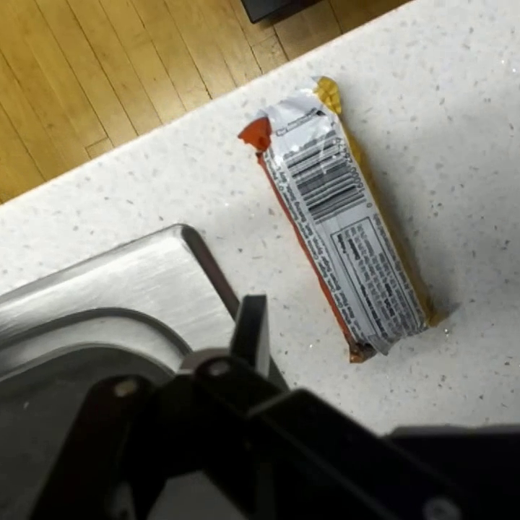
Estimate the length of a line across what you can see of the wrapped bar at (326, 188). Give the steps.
True size ~ 11.6 cm
Endpoints: (282, 99), (401, 338)
Size in the image = sqrt((401 - 282)**2 + (338 - 99)**2) = 267 px
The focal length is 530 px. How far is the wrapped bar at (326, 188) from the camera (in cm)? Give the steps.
Depth = focal length * true size / size in the image = 530 * 11.6 / 267 = 23.0 cm
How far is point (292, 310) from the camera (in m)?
0.26
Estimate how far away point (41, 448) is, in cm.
30.0
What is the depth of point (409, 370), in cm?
26.2
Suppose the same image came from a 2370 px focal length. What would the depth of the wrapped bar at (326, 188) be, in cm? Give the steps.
Depth = focal length * true size / size in the image = 2370 * 11.6 / 267 = 103.0 cm
